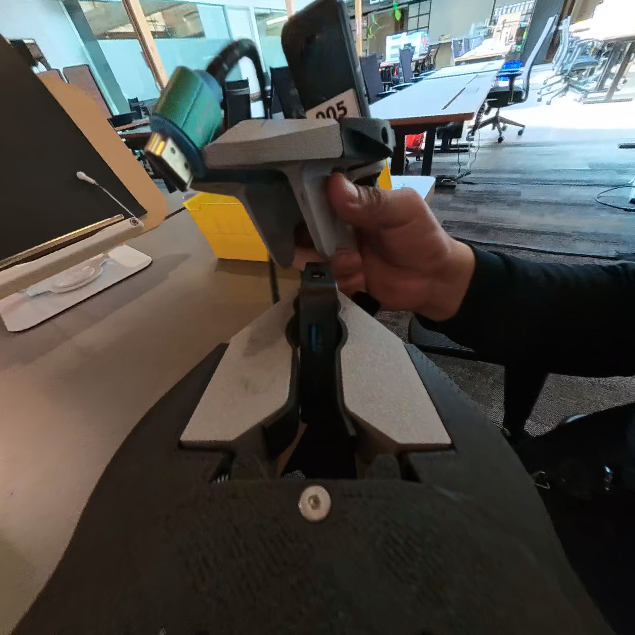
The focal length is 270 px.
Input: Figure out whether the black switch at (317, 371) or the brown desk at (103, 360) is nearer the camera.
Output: The black switch sits closer.
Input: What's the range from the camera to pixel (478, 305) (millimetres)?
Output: It's roughly 231 mm from the lens.
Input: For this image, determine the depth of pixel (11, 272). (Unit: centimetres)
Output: Its depth is about 32.7 cm.
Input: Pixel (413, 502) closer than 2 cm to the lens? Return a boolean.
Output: False
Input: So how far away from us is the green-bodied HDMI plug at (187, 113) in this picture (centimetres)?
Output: The green-bodied HDMI plug at (187, 113) sits about 8.1 cm away.
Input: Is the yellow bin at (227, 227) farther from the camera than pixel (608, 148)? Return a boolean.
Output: False
